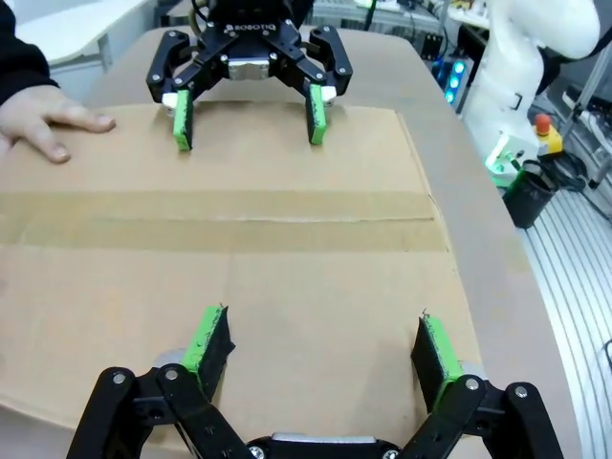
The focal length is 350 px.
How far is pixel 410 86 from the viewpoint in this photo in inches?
20.48

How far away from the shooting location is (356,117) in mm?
262

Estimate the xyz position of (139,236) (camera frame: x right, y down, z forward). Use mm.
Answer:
(-95, 1, 181)

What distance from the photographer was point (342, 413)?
12.6 centimetres

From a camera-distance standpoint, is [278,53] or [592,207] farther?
[592,207]

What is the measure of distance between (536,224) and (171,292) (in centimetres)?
63.8

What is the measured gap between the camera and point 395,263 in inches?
7.15

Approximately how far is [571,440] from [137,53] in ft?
2.831

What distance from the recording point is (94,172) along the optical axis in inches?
8.23

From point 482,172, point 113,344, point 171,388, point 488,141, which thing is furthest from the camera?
point 488,141

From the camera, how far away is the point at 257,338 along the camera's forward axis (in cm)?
15.2

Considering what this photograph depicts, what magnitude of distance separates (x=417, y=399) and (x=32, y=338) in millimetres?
192

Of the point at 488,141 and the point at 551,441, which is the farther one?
the point at 488,141

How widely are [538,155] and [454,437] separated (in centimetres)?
76.3

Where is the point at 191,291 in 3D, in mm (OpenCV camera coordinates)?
(-57, 28, 164)

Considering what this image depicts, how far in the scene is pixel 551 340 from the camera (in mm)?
263

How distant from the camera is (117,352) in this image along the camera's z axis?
0.463ft

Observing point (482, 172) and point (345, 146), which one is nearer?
point (345, 146)

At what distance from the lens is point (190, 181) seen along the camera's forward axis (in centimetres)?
20.9

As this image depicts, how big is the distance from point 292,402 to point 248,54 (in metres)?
0.226

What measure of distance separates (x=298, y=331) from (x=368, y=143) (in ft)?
0.485

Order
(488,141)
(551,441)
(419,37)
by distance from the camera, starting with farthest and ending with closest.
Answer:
1. (419,37)
2. (488,141)
3. (551,441)

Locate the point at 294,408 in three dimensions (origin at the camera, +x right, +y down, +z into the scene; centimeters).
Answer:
(-0.5, 6.9, 12.6)
